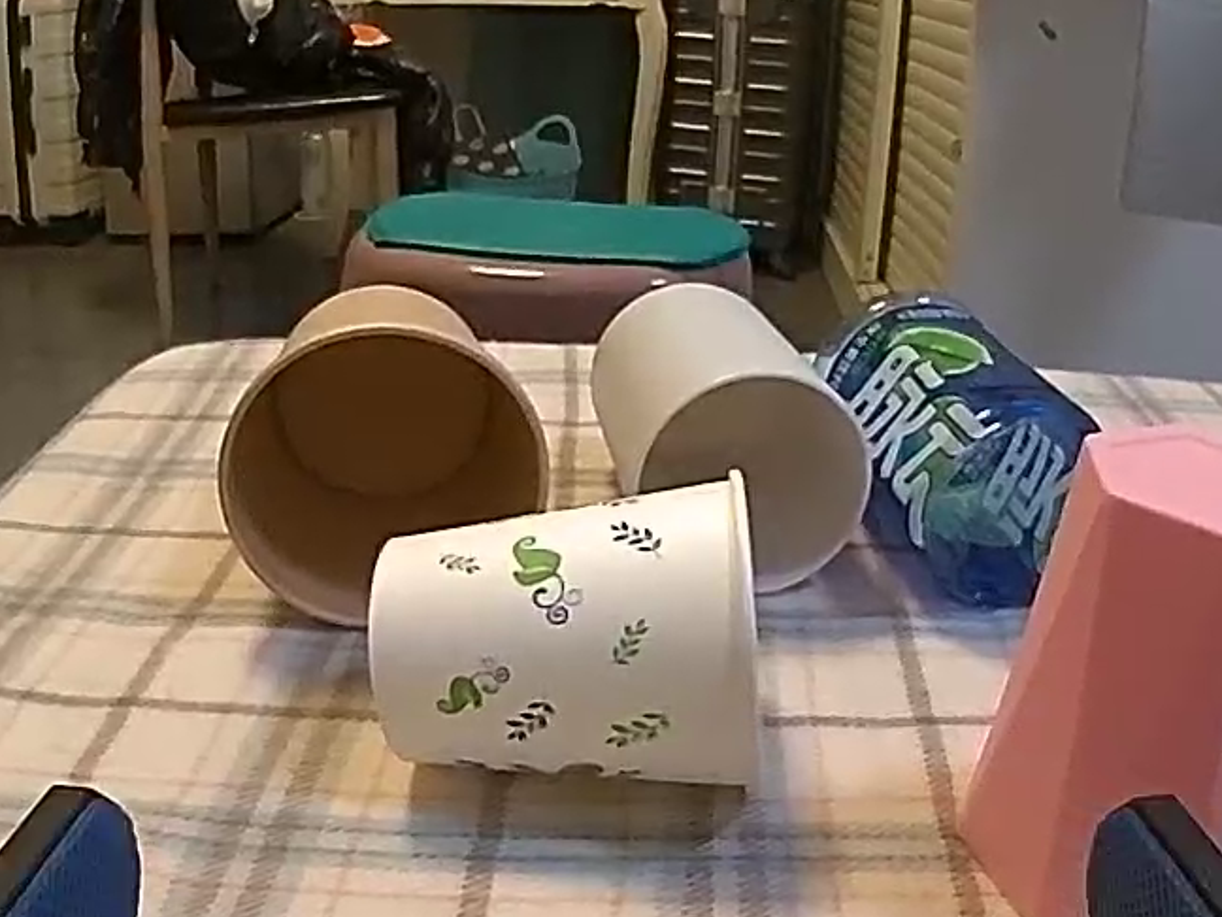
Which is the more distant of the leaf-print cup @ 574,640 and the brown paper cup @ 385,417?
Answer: brown paper cup
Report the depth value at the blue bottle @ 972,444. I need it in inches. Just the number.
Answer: 12.3
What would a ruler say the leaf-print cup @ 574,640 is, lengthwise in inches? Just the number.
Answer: 3.2
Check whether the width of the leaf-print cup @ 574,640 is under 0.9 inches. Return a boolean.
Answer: False
